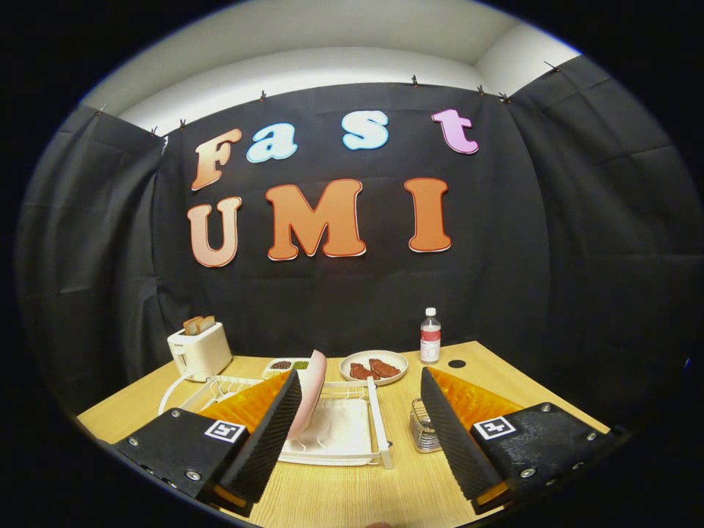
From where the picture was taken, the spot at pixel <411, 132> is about 80 cm away.
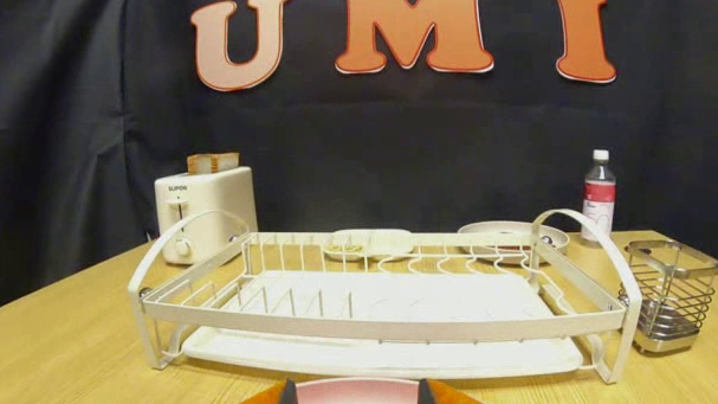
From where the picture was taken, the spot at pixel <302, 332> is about 27 cm away.
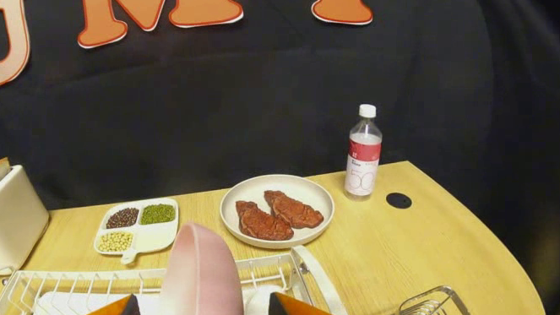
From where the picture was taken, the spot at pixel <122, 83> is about 48 cm away.
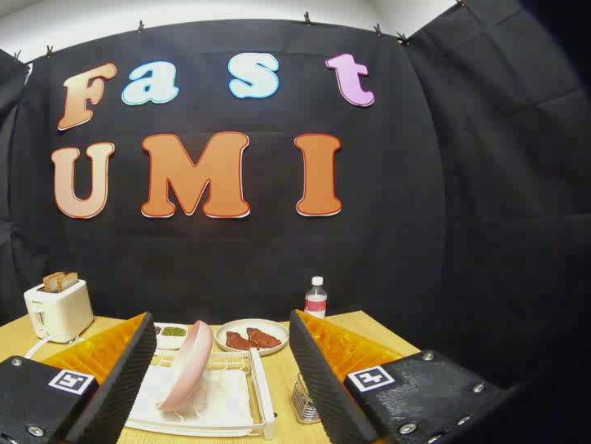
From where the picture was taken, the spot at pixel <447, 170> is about 93 cm away.
